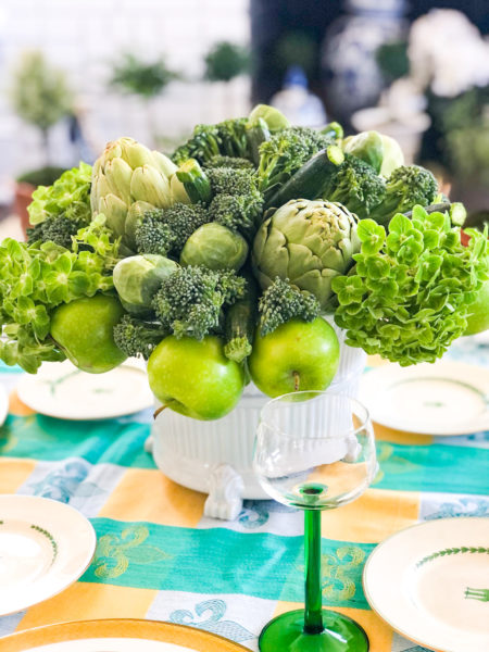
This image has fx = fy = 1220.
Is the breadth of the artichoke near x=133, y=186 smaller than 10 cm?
yes
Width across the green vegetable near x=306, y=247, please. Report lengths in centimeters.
I'd put it at 9.5 cm.
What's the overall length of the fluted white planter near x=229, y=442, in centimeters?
It comes to about 22.3 cm.
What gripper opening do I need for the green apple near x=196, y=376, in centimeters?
7.3 cm
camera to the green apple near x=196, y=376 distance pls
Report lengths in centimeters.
Somewhere near 104.8 cm.
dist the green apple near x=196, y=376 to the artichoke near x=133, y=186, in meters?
~0.200 m
